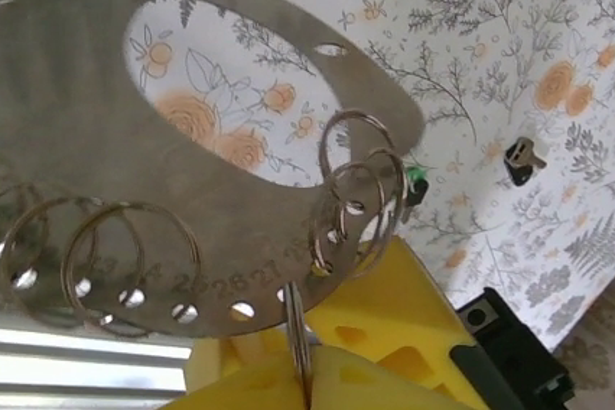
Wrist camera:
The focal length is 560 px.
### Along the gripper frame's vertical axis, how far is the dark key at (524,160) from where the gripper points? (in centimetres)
11.7 down

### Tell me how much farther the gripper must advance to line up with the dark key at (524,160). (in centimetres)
33.9

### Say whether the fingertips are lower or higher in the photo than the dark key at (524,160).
lower

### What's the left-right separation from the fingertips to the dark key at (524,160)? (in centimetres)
17.8 right

